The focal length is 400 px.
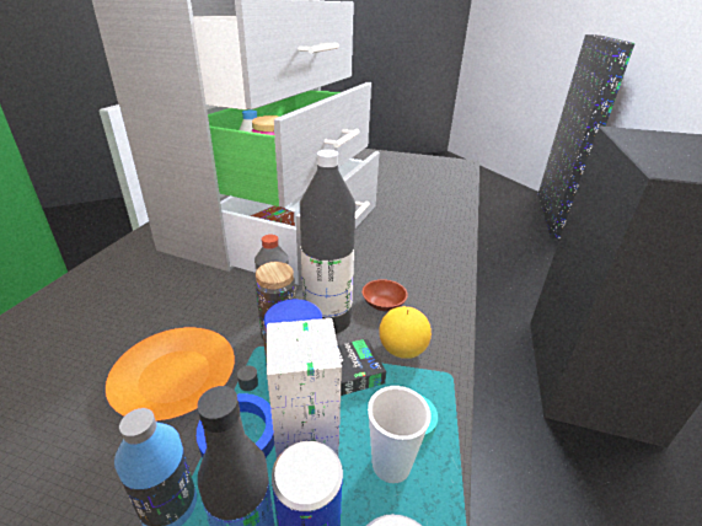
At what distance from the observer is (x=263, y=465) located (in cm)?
35.8

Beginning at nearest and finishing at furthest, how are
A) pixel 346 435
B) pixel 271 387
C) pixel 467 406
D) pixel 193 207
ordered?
pixel 271 387, pixel 346 435, pixel 467 406, pixel 193 207

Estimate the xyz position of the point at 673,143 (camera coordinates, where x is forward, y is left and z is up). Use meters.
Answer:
(1.428, -1.117, 0.417)

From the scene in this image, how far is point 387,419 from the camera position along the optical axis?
508 mm

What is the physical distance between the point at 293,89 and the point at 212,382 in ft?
1.786

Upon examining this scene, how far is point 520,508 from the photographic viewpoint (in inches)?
54.52

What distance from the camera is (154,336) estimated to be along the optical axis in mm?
665

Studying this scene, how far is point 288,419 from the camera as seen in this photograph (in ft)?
1.358

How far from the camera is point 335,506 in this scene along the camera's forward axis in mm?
375

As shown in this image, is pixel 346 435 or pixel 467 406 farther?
pixel 467 406

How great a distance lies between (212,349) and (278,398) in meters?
0.305

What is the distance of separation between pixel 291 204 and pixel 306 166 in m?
0.359

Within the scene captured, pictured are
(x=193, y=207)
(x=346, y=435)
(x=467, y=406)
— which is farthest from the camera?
(x=193, y=207)

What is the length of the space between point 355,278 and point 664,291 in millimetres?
1050

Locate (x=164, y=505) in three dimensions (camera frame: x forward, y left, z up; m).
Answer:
(0.413, 0.191, -0.249)

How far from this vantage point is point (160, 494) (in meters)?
0.402

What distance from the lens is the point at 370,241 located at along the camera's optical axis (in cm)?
99.4

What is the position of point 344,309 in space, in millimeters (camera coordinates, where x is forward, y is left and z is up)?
(696, 11, -79)

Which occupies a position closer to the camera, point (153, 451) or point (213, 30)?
point (153, 451)

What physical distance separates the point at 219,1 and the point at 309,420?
0.960 metres

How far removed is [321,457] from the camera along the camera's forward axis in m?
0.389

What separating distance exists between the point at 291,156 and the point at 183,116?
206 millimetres

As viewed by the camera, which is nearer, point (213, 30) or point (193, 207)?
point (213, 30)
